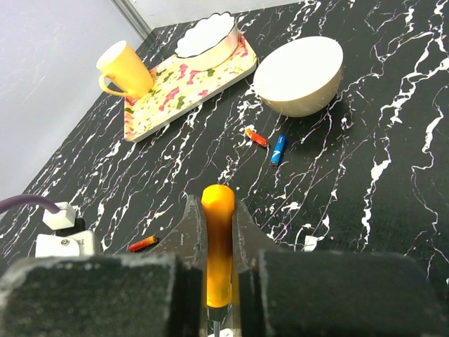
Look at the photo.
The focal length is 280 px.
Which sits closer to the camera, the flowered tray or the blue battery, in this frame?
The blue battery
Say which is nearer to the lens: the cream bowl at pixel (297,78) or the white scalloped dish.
The cream bowl
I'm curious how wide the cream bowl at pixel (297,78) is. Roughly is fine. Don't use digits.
Eleven centimetres
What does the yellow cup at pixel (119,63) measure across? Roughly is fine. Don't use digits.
Ten centimetres
